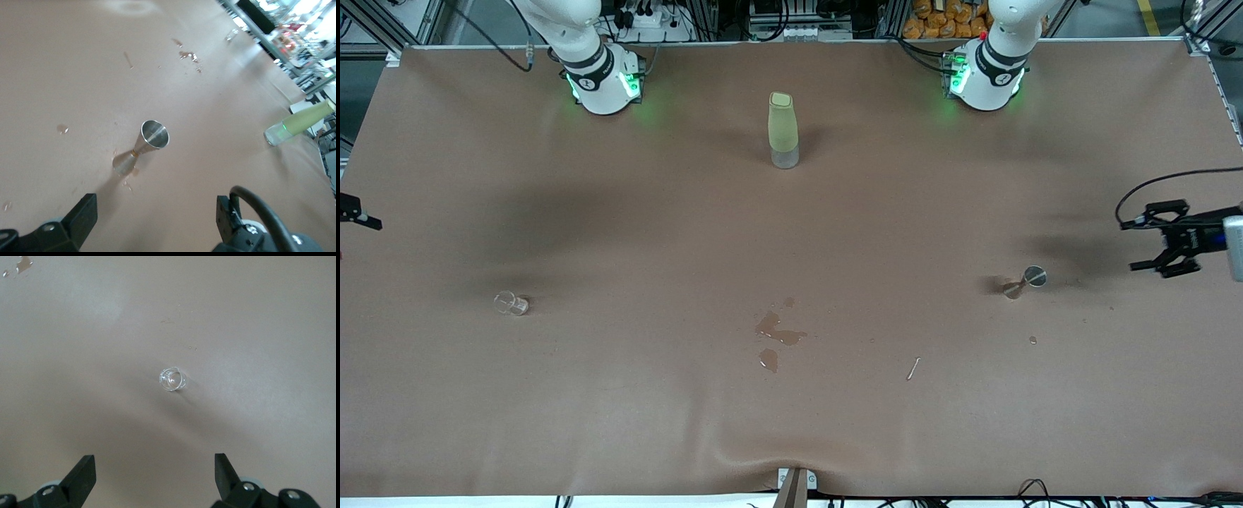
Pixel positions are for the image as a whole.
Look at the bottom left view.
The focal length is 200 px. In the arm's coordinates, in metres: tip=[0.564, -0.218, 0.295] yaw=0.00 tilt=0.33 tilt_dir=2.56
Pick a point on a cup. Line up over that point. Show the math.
Cup: pixel (171, 379)
Spot straight below the gripper: (200, 417)
Offset right in the image ≈ -0.065 m
Offset up in the image ≈ 0.087 m
Image right, in the arm's axes = (cos(yaw), sin(yaw)) = (cos(0.00), sin(0.00)) = (1.000, 0.000)
Image up, in the arm's axes = (-sin(yaw), cos(yaw)) = (0.000, 1.000)
Move = offset right × image right + offset up × image up = -0.065 × (1.000, 0.000) + 0.087 × (0.000, 1.000) = (-0.065, 0.087) m
Goal = tip + move = (0.564, -0.218) + (-0.065, 0.087) = (0.499, -0.131) m
Length of the move = √((-0.065)² + 0.087²) = 0.109 m
Lined up before the move (within 0.02 m)? 0.109 ≥ 0.02, so no
